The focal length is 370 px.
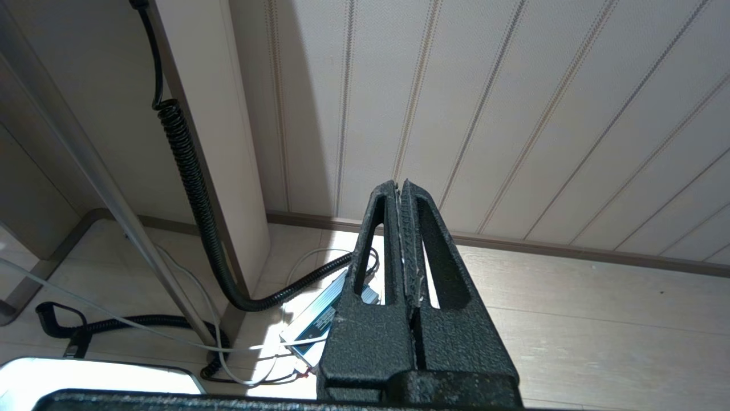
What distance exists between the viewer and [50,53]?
0.56 meters

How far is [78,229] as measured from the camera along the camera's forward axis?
86.9 centimetres

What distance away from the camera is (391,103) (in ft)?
2.00

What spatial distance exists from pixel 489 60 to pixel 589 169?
300 millimetres

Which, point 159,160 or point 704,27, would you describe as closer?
point 704,27

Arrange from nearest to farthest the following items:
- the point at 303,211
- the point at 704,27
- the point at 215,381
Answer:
1. the point at 704,27
2. the point at 215,381
3. the point at 303,211

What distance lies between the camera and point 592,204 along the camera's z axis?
0.73 metres

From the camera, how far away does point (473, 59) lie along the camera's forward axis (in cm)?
53.0

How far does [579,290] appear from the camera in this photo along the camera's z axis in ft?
2.88

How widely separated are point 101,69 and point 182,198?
0.32m

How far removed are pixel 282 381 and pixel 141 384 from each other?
27.4 centimetres

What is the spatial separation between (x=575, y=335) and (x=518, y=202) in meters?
0.34

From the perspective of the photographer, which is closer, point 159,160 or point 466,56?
point 466,56

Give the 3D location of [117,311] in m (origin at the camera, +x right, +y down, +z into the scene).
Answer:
(-0.519, 0.219, 0.759)

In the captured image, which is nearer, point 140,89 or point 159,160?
point 140,89

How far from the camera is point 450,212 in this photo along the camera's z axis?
32.11 inches

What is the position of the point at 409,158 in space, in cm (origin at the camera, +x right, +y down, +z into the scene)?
(8.2, -9.1, 69.9)

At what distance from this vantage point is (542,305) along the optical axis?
85.1 cm

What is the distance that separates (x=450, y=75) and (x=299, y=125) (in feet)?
0.93

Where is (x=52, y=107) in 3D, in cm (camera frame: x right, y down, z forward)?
(-24.2, -7.6, 28.1)

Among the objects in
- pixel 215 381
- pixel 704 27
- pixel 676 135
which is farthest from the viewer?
pixel 215 381

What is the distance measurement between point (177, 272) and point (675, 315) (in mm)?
1158

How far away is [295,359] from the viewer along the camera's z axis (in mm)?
725
